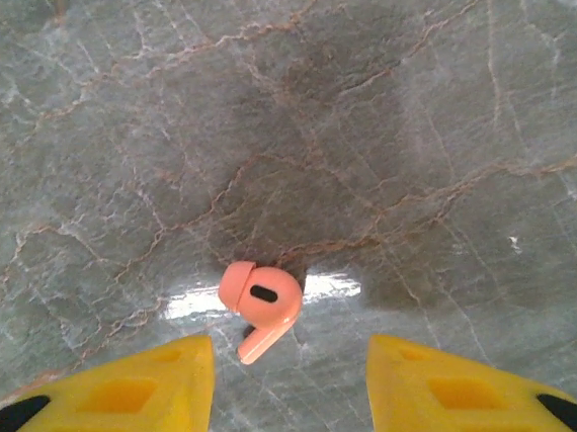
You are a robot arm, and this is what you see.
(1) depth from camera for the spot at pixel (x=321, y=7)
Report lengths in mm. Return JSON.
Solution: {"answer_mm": 82}
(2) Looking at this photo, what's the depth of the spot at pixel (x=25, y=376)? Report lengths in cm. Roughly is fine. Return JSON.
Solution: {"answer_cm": 13}
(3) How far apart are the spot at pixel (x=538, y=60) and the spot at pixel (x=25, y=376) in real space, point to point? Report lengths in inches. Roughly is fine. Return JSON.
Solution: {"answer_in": 7}
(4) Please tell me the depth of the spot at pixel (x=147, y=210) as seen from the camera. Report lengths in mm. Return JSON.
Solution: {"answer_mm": 104}
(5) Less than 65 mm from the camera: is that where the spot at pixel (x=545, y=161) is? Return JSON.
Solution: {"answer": false}
